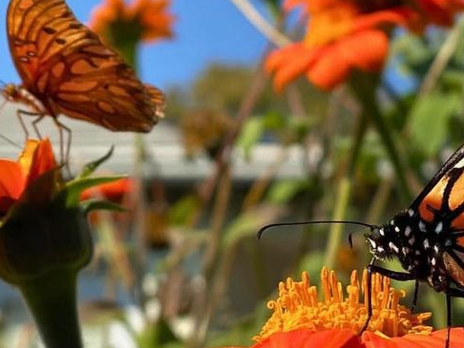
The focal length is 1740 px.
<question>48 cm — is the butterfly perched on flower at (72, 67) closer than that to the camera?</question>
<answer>yes</answer>
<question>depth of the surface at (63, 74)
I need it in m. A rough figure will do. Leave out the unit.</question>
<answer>0.32</answer>
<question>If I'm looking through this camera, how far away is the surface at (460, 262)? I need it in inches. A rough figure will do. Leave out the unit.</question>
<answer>14</answer>
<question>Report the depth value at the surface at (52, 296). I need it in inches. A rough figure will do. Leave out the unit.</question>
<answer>12</answer>
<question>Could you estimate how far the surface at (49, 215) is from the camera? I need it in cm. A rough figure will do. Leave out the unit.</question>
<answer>29</answer>
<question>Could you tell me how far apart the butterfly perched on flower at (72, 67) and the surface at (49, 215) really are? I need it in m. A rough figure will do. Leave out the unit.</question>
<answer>0.04</answer>
